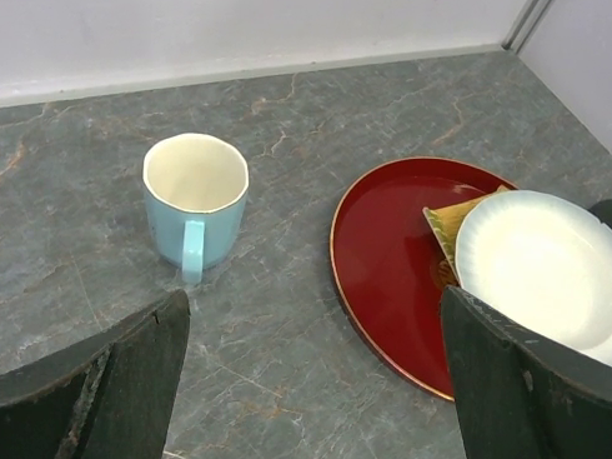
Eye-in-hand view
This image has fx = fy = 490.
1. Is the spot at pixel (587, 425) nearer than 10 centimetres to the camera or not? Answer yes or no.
Yes
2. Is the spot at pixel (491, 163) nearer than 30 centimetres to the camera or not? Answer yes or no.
No
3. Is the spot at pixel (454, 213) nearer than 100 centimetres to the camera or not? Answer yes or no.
Yes
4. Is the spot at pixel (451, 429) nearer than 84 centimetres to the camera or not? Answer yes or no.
Yes
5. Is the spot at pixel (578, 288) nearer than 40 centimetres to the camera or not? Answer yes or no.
No
